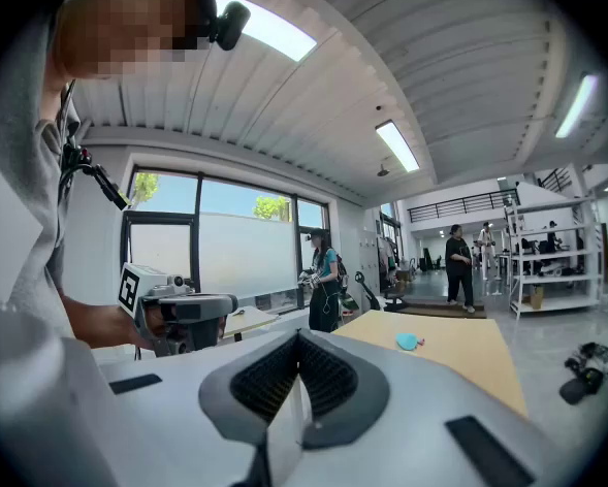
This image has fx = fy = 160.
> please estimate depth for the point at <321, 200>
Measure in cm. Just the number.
336
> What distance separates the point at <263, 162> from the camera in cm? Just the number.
216
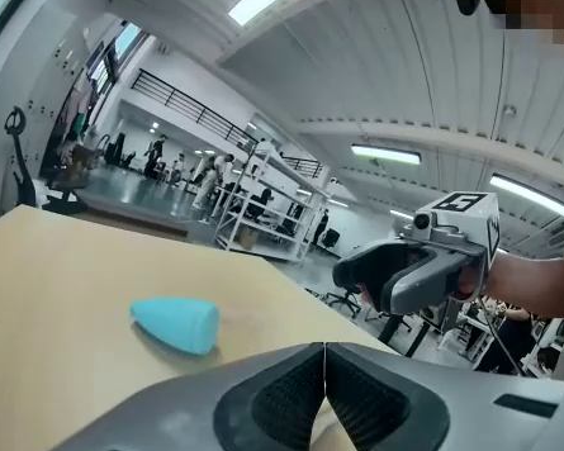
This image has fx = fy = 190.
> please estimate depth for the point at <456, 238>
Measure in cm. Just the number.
13
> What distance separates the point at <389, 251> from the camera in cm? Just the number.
18
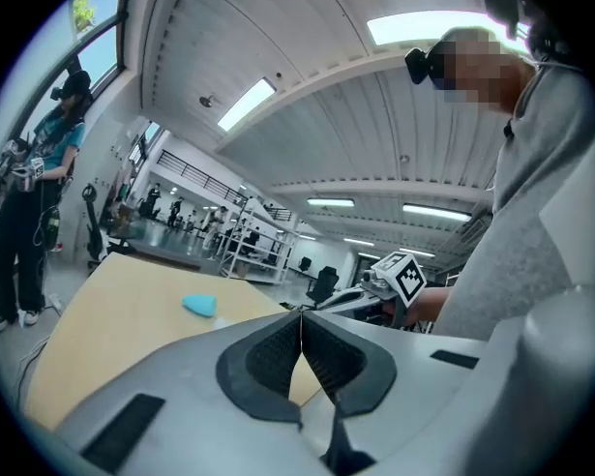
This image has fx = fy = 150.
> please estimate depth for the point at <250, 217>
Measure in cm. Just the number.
343
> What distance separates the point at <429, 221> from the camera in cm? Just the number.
282
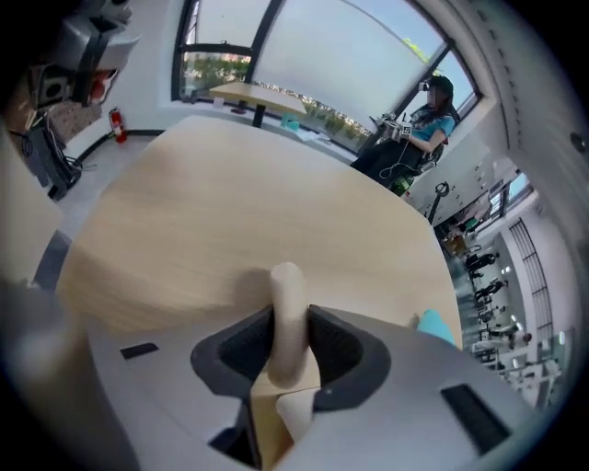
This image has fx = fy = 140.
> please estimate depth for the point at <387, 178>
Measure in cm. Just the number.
96
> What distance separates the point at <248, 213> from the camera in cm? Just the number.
17
